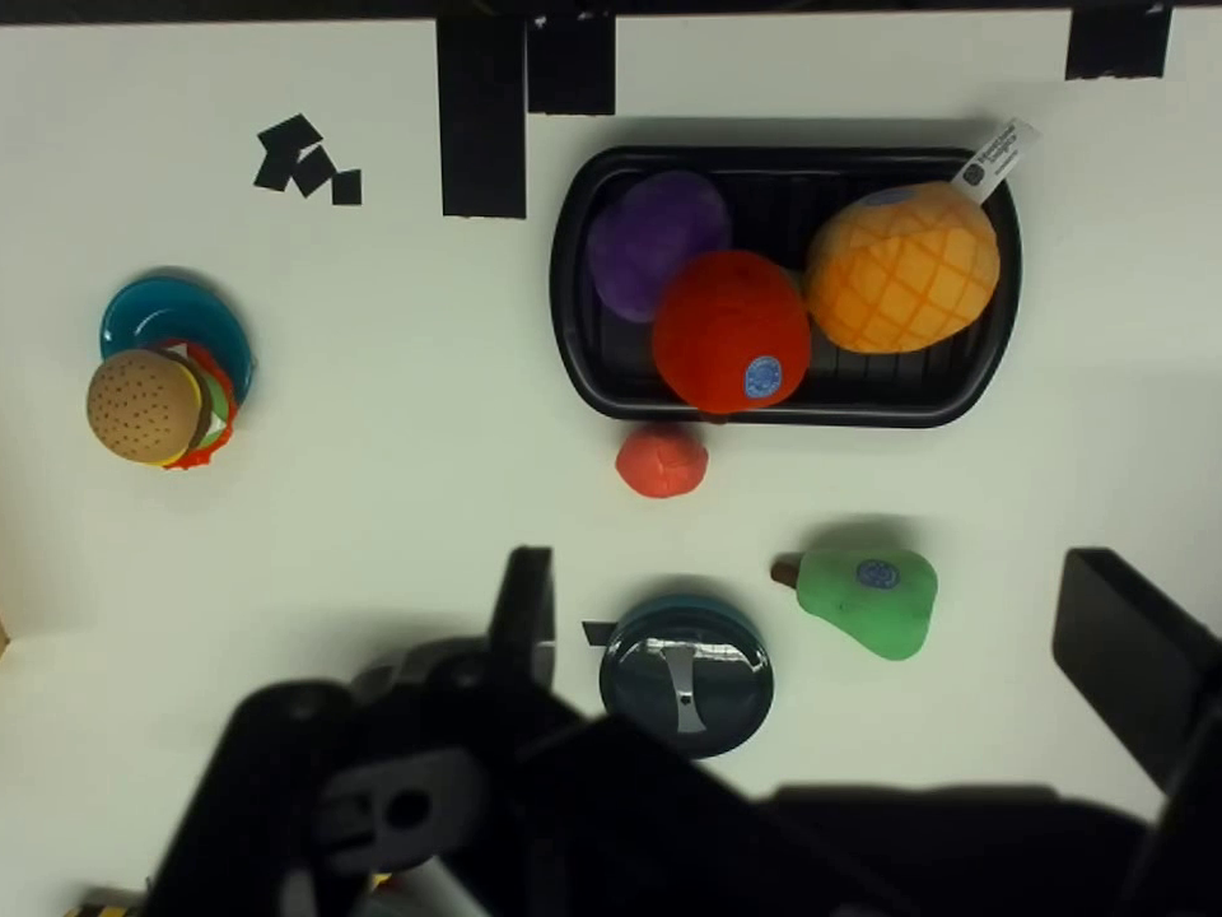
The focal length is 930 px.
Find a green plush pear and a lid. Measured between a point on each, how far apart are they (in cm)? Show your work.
Green plush pear: pixel (867, 590), depth ≈ 54.3 cm
Lid: pixel (686, 676), depth ≈ 59.8 cm
Offset across the image ≈ 11.9 cm
Depth offset = 59.8 - 54.3 = 5.5 cm
Distance = sqrt(offset across the image^2 + depth offset^2) = sqrt(11.9^2 + 5.5^2) = 13.1 cm
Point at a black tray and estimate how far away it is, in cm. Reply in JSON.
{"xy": [788, 186], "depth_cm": 51.7}
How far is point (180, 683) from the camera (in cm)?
67.9
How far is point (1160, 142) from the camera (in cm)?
49.8
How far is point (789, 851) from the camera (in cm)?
7.8
